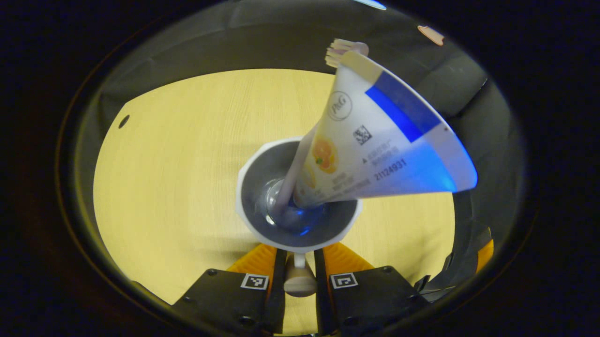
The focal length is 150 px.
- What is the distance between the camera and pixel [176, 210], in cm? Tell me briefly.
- The camera is separated from pixel [176, 210] by 18.2 centimeters.
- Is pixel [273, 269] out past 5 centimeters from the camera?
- Yes.
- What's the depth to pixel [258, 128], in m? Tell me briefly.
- From the viewpoint of this photo, pixel [258, 128] is 0.267 meters away.
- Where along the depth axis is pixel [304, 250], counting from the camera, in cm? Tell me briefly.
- The camera sees pixel [304, 250] at a depth of 8.9 centimeters.
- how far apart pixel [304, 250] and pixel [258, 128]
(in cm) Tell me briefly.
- Straight-line distance, pixel [304, 250] to pixel [258, 128]: 24.9 centimeters.
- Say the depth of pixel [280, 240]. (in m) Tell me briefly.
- Pixel [280, 240] has a depth from the camera of 0.101 meters.
